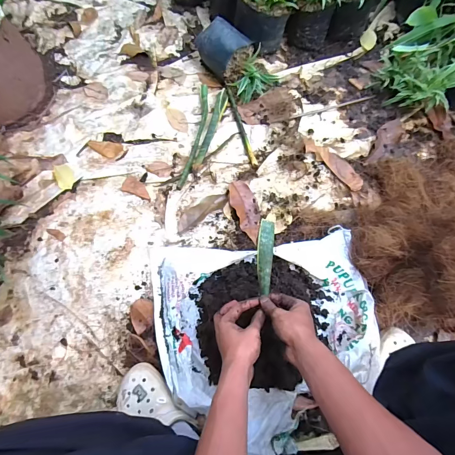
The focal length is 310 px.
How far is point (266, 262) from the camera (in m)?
0.57
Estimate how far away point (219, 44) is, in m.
0.79
